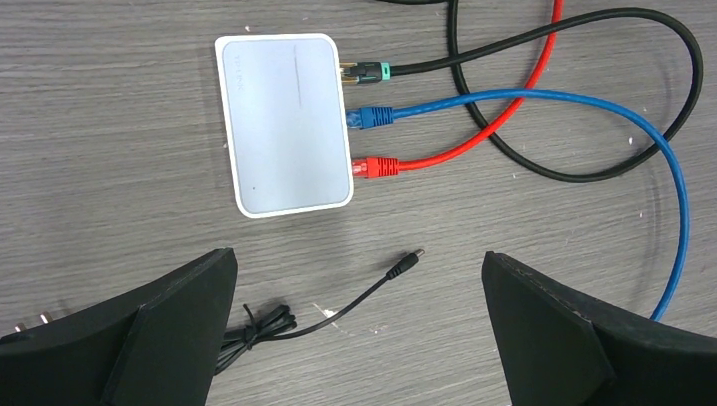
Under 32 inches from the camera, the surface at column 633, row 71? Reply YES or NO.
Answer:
YES
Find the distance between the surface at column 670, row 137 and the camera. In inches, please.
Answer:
It's roughly 13.6 inches from the lens.
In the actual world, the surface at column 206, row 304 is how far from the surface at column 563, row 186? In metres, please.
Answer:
The distance is about 0.293 metres.
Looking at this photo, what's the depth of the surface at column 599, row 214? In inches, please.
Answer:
The depth is 13.4 inches.
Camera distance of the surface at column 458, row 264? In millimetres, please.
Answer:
309 millimetres, roughly.
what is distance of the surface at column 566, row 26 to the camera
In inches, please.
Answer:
Roughly 12.1 inches from the viewpoint.
